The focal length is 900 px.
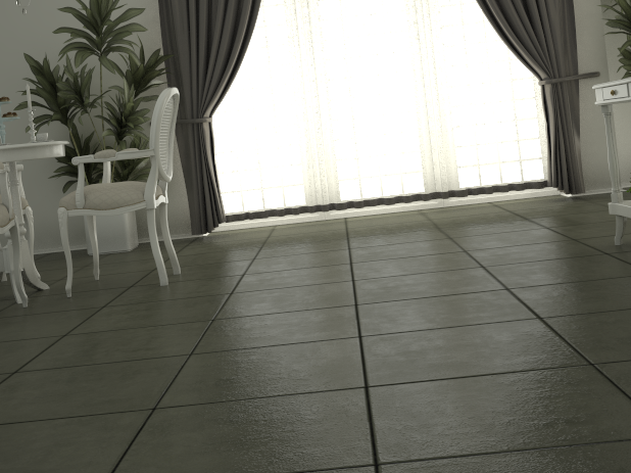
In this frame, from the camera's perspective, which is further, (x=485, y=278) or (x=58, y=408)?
(x=485, y=278)

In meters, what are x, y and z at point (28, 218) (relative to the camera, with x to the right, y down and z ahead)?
(-1.73, -0.11, 5.41)

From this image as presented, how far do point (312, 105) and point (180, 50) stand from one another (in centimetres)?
114

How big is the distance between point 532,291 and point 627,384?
4.28 ft

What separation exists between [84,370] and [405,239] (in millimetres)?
2942

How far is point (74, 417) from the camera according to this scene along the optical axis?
2551 millimetres

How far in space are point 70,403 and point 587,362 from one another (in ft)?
4.85

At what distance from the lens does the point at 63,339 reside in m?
3.67

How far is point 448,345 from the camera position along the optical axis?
2.88 m

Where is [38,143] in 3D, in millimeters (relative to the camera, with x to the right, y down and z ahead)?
(-1459, -487, 4704)

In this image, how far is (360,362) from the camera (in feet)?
9.19

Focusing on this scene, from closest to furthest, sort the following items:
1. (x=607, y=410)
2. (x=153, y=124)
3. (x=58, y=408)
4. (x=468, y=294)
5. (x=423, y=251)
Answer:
(x=607, y=410) < (x=58, y=408) < (x=468, y=294) < (x=153, y=124) < (x=423, y=251)

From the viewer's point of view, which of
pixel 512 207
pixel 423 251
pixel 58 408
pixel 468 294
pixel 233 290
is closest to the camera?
pixel 58 408

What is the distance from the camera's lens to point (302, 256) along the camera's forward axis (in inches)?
213

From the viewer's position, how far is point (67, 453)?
2249mm

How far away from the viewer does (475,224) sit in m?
6.10

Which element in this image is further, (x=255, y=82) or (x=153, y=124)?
(x=255, y=82)

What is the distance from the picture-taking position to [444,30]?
7079 mm

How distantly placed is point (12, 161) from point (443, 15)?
12.1 feet

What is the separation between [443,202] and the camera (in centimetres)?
756

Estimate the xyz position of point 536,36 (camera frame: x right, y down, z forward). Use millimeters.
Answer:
(1720, -1551, 6899)

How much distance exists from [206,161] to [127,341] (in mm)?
3625

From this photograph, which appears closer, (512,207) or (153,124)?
(153,124)
